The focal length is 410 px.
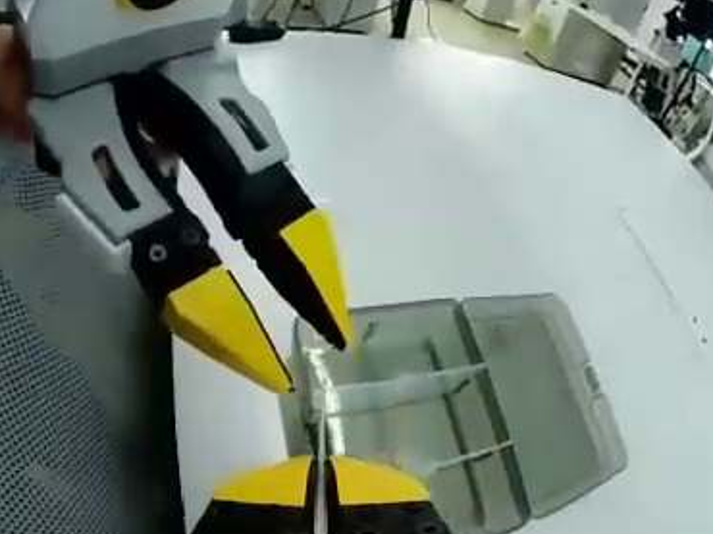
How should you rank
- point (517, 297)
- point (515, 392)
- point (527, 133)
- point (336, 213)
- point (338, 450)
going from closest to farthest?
point (338, 450)
point (515, 392)
point (517, 297)
point (336, 213)
point (527, 133)

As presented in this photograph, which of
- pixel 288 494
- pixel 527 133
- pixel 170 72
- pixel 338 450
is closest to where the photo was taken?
pixel 288 494

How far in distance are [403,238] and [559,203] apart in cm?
25.3

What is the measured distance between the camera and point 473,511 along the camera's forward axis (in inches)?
9.12

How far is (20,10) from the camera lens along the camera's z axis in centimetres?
7.1

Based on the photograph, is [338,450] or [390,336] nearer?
[338,450]

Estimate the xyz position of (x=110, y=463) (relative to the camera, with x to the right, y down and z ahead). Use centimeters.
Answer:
(-14.7, 12.1, 19.3)

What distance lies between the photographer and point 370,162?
43.9cm

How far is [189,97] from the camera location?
0.130 meters

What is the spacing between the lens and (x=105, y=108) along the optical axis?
108 mm

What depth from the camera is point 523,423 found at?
0.256 meters

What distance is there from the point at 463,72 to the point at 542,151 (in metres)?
0.246

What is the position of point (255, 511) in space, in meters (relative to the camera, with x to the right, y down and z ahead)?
(-0.020, 0.052, 0.072)

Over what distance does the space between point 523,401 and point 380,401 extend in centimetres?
10.7

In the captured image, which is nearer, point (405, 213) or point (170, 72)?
point (170, 72)

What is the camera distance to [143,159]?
117mm

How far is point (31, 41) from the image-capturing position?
76 millimetres

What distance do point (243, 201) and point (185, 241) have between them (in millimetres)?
28

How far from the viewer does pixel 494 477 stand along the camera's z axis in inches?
9.05

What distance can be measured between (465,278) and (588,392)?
0.151m

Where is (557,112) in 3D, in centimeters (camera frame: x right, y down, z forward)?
(40.4, -30.1, 69.1)

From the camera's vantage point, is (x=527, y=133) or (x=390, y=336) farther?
(x=527, y=133)

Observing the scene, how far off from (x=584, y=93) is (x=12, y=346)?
45.04 inches
